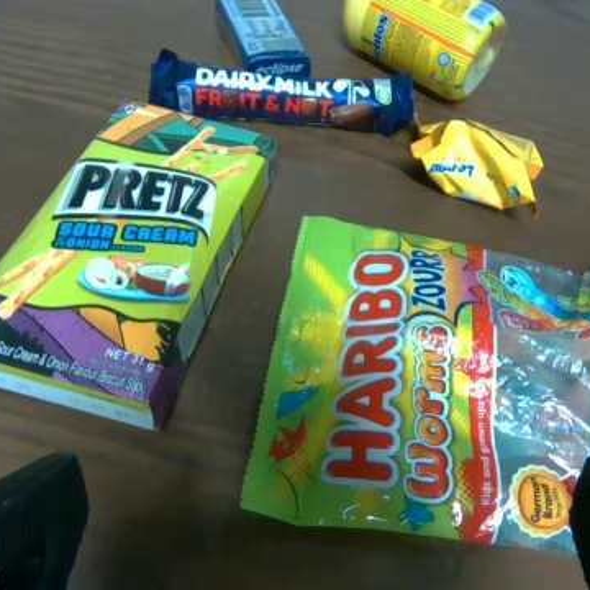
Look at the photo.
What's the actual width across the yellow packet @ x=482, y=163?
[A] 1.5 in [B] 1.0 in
A
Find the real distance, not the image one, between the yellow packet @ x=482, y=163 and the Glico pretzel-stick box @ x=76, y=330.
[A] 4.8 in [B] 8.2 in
B
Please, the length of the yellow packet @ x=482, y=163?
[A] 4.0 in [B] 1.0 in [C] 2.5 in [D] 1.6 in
C
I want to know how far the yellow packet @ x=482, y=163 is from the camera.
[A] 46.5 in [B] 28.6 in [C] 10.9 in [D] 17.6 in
C
